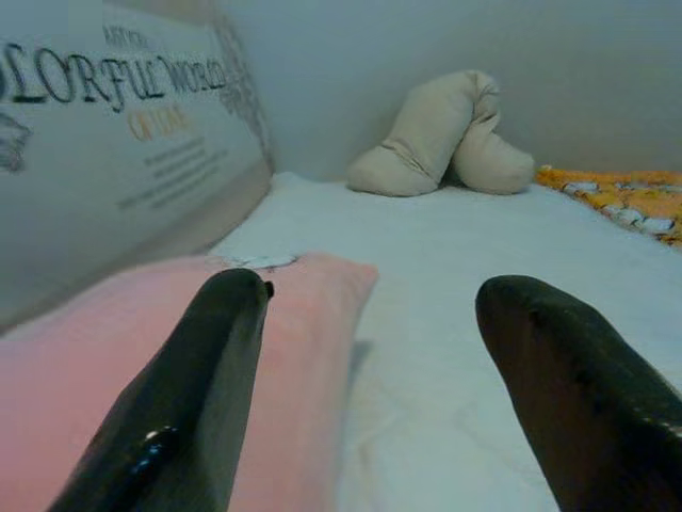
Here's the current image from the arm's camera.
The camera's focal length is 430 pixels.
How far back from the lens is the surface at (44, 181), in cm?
42.5 centimeters

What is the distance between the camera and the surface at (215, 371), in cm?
6.5 centimeters

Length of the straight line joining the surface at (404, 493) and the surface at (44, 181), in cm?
42.7 centimeters

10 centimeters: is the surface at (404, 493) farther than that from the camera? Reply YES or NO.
YES

